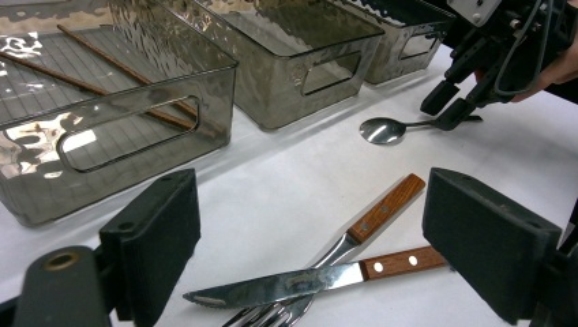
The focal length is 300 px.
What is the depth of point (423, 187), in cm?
25.3
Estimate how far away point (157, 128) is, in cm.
25.1
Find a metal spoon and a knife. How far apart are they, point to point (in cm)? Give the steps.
Metal spoon: pixel (382, 131), depth ≈ 31.0 cm
Knife: pixel (284, 286), depth ≈ 17.2 cm
Gap in the image plane ≈ 14.6 cm
Depth gap = 31.0 - 17.2 = 13.8 cm
Straight-line distance = √(gap in the image plane² + depth gap²) = √(14.6² + 13.8²) = 20.1 cm
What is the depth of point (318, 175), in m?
0.252
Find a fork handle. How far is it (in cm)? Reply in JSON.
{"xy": [383, 210], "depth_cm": 22.1}
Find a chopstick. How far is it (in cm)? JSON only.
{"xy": [181, 121], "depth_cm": 25.4}
